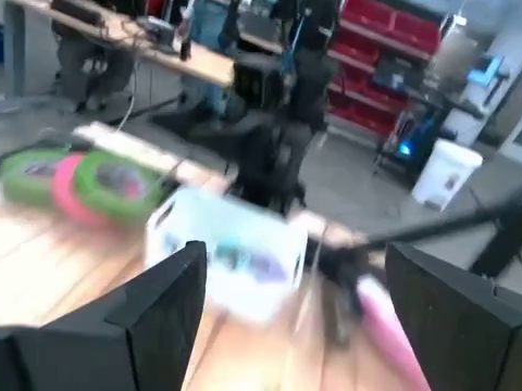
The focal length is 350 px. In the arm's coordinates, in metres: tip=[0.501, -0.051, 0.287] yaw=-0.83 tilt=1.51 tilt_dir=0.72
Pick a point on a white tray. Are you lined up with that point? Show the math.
White tray: pixel (232, 255)
Where the gripper would land, going straight down: below the picture
Offset right in the picture ~ 0.025 m
Offset up in the picture ~ 0.354 m
Picture right, in the arm's axes = (cos(yaw), sin(yaw)) = (cos(-0.83), sin(-0.83)) = (0.675, -0.738)
Picture up, in the arm's axes = (-sin(yaw), cos(yaw)) = (0.738, 0.675)
Move = offset right * picture right + offset up * picture up = 0.025 * (0.675, -0.738) + 0.354 * (0.738, 0.675) = (0.278, 0.221) m
Target = tip + move = (0.501, -0.051) + (0.278, 0.221) = (0.779, 0.170) m
Length of the move = sqrt(0.278**2 + 0.221**2) = 0.355 m
Lined up (within 0.02 m)? 0.355 >= 0.02, so no
